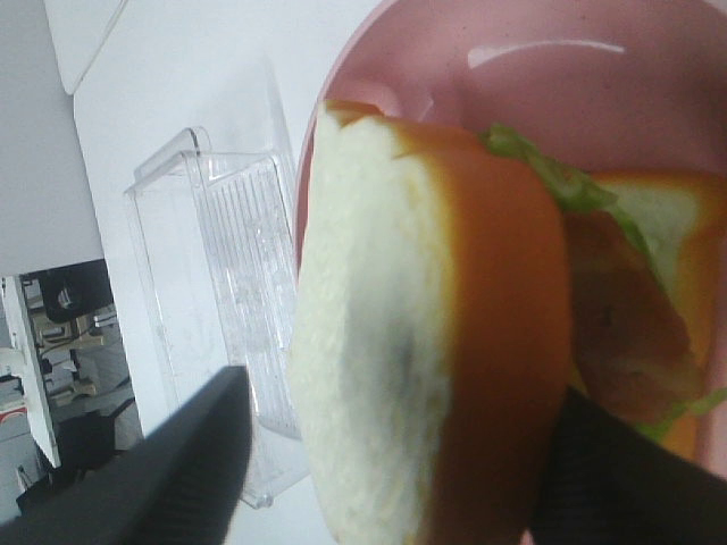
Question: Please report the distance between the fingertips and the plate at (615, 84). I need it in centimetres. Tell me briefly.
Answer: 9.8 centimeters, roughly.

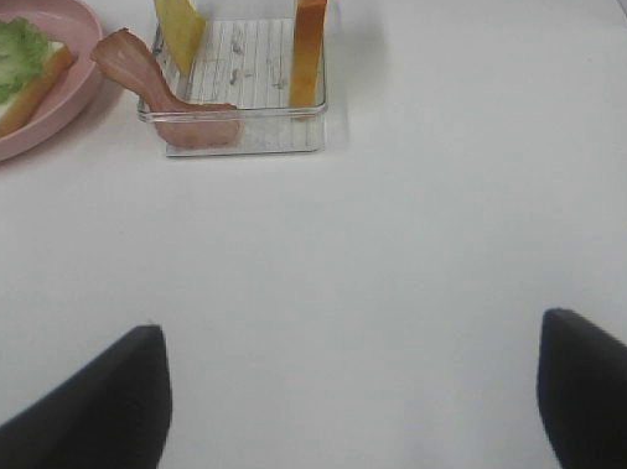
Question: Please report the distance between the fingertips and the crust at (15, 116). I need it in centimetres. Tell me briefly.
Answer: 43.8 centimeters, roughly.

